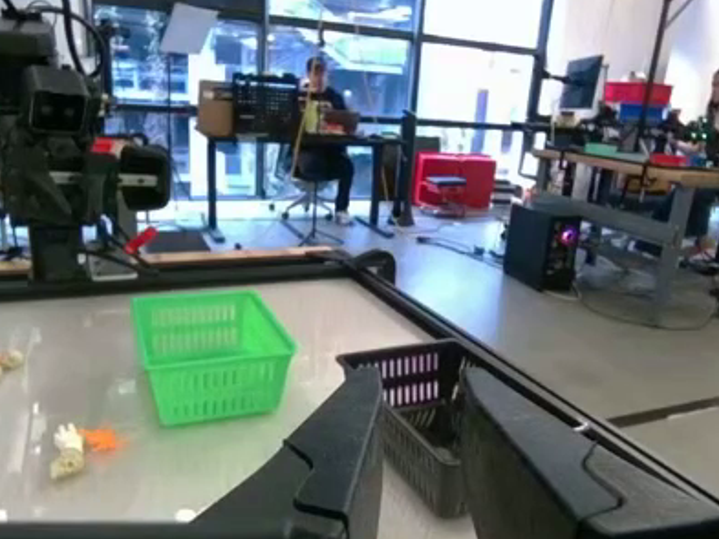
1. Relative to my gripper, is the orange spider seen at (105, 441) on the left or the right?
left
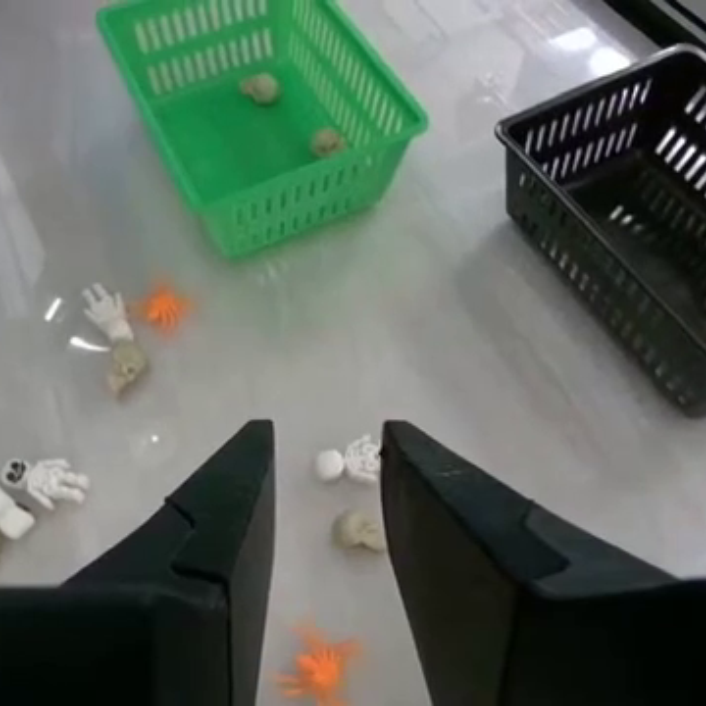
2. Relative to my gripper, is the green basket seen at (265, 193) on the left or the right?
left
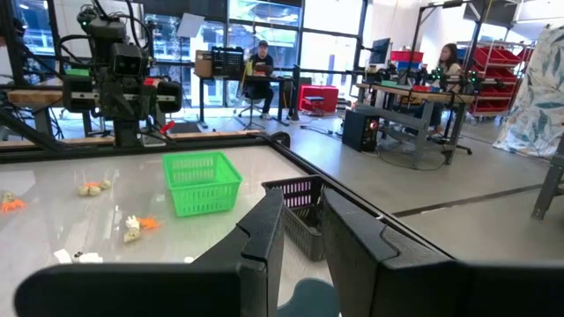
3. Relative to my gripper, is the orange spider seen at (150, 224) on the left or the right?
left
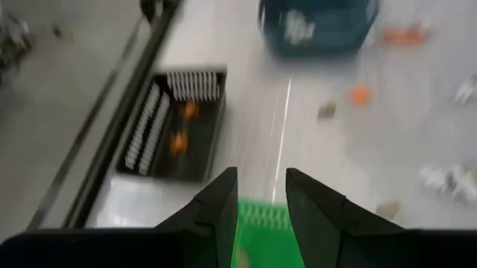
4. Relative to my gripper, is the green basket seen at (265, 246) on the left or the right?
right
